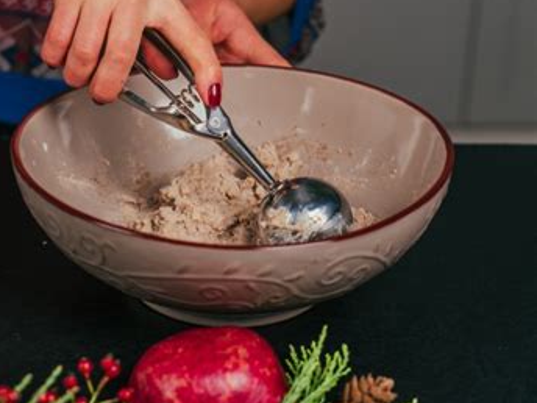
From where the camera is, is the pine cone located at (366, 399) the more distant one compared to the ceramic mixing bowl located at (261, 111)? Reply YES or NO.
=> NO
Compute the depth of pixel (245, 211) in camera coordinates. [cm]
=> It's 109.1 centimetres away.
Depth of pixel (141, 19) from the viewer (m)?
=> Looks like 1.012 metres.
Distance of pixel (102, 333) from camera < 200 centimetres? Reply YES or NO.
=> YES
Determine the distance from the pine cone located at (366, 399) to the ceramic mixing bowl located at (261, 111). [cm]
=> Roughly 29.5 centimetres in a straight line.
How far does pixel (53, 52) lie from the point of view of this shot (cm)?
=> 102.6 centimetres.
